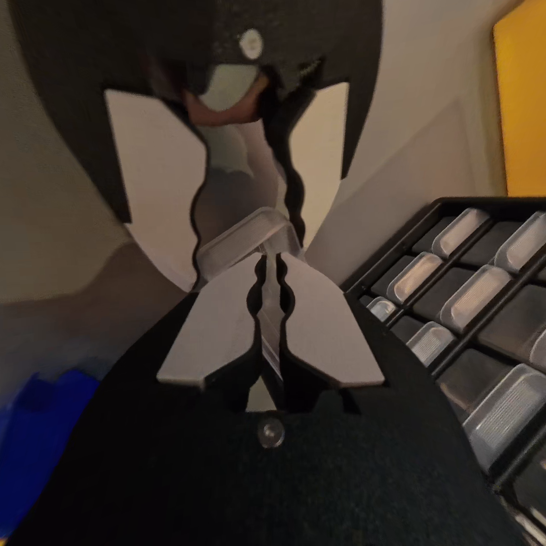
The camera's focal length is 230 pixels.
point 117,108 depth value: 62 millimeters
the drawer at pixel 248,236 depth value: 124 millimeters
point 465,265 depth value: 190 millimeters
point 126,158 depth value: 70 millimeters
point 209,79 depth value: 66 millimeters
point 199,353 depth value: 70 millimeters
